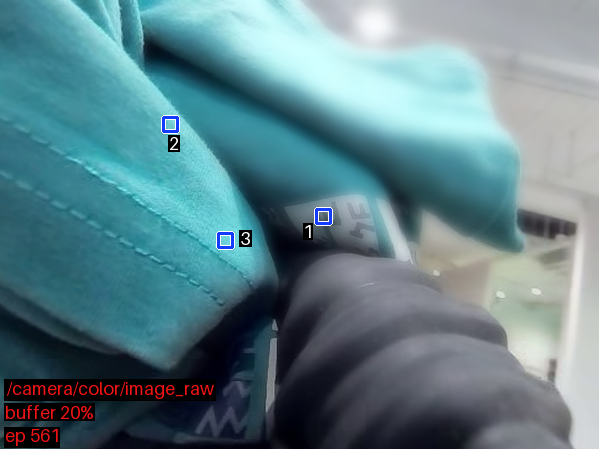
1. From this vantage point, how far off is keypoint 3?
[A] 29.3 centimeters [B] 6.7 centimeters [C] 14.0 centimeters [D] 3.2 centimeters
B
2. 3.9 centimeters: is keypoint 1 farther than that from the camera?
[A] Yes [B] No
A
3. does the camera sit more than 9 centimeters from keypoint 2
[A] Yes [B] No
B
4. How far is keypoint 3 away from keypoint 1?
2.3 centimeters
